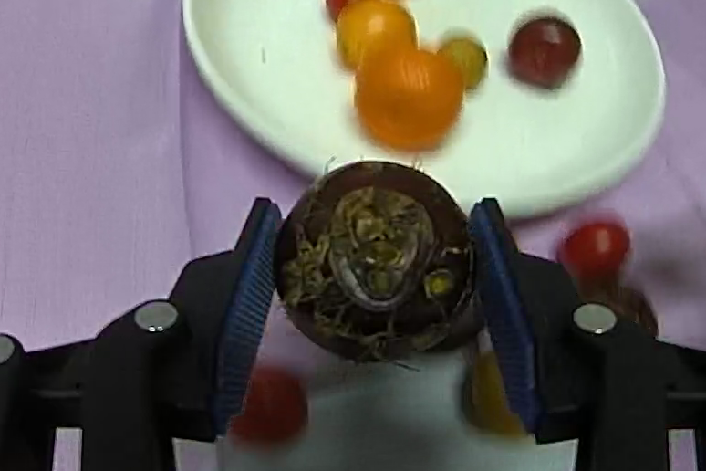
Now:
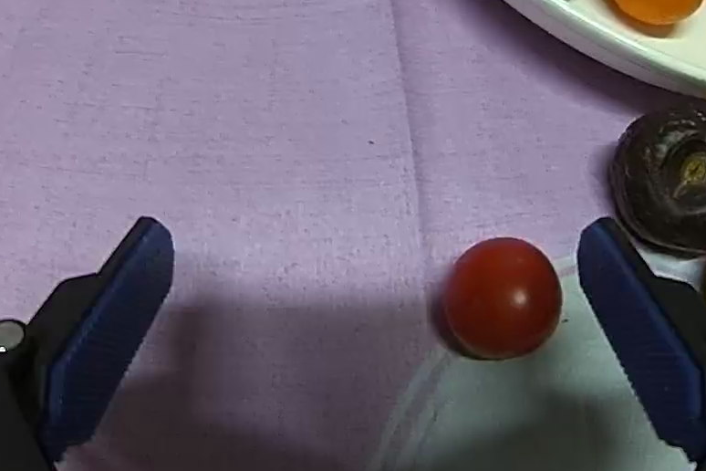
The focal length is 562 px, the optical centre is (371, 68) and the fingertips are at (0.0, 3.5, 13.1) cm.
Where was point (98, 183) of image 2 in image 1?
out of view
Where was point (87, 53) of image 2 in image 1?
out of view
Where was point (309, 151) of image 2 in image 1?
[116, 290]
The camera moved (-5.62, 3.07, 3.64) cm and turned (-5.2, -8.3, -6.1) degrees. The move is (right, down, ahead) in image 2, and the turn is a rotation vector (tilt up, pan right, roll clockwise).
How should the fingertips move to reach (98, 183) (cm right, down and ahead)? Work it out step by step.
Same point in image 1: out of view, so can't triangulate
Estimated depth ≈ 14.5 cm
Right of the camera ≈ -7.9 cm
Down from the camera ≈ 3.3 cm
Offset = (right, down, depth) − fingertips = (-7.9, 3.3, 14.5) − (0.0, 3.5, 13.1) = (-7.9, -0.2, 1.4) cm
Between the fingers? no
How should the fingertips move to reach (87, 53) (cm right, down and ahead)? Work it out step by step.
Same point in image 1: out of view, so can't triangulate
Estimated depth ≈ 17.4 cm
Right of the camera ≈ -9.7 cm
Down from the camera ≈ -0.5 cm
Offset = (right, down, depth) − fingertips = (-9.7, -0.5, 17.4) − (0.0, 3.5, 13.1) = (-9.7, -4.0, 4.3) cm
Between the fingers? no
